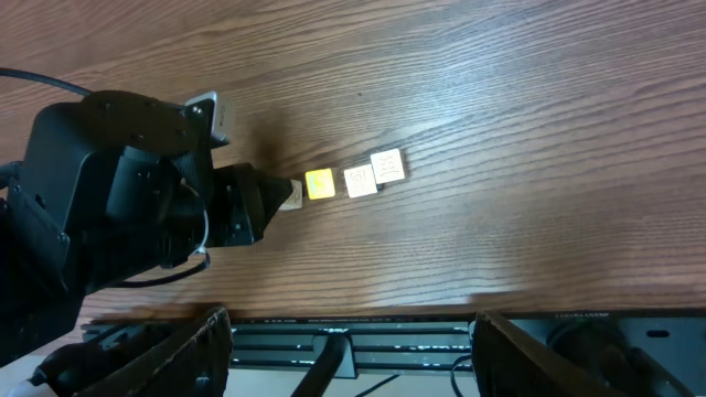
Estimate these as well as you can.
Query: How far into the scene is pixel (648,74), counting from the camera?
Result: 309 mm.
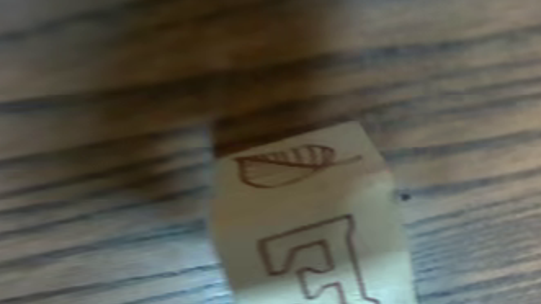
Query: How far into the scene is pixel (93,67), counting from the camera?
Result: 104 mm.
